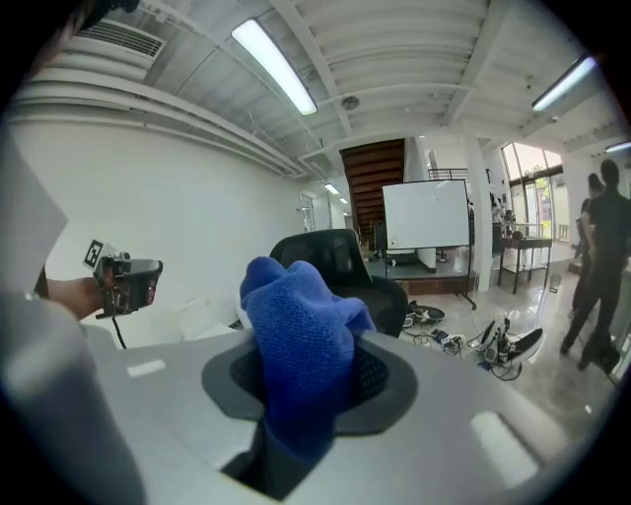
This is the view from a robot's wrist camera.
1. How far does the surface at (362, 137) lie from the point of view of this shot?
206 centimetres.
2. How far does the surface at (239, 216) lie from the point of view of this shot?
212 centimetres.
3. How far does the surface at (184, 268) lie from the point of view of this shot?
136 centimetres.
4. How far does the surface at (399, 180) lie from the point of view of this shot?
298 centimetres.
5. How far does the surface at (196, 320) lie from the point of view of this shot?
106 centimetres.
